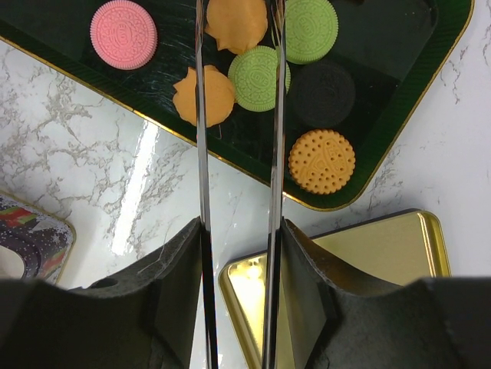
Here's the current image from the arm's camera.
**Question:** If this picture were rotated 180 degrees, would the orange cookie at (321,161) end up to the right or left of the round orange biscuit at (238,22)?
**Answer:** Left.

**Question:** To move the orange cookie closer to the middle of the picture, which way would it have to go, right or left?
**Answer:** Left.

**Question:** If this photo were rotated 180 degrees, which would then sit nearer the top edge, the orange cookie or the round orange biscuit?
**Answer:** The orange cookie.

